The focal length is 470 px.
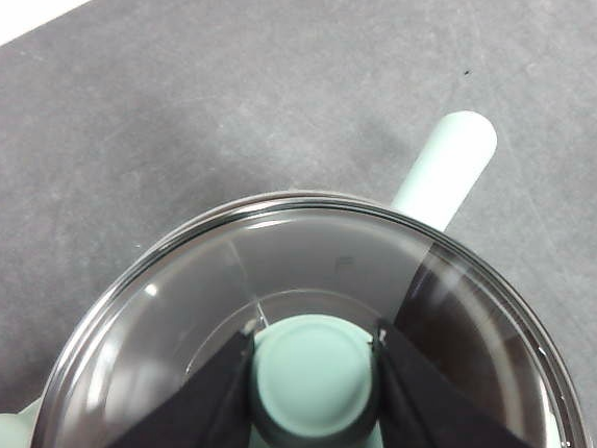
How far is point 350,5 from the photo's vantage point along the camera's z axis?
440 millimetres

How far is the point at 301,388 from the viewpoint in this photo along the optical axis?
0.11 metres

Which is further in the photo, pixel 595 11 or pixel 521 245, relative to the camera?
pixel 595 11

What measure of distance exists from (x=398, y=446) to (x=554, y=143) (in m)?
0.35

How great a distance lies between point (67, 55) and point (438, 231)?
1.232 feet

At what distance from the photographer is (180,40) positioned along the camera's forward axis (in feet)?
1.39

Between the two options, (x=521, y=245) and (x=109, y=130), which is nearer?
(x=521, y=245)

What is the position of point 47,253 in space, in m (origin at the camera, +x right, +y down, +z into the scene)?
(-0.173, 0.021, 0.335)

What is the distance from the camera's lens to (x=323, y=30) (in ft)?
1.40

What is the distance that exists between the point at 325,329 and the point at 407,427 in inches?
1.26

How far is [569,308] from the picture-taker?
311 millimetres

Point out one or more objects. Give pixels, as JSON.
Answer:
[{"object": "glass lid", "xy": [285, 276]}]

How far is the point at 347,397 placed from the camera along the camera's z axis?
0.10 m

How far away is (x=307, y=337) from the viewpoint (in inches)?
4.43

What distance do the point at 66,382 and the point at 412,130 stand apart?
30.6 cm

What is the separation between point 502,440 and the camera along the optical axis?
71mm

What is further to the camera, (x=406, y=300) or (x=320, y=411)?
(x=406, y=300)

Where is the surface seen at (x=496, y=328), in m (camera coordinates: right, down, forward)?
(0.070, 0.037, 0.166)
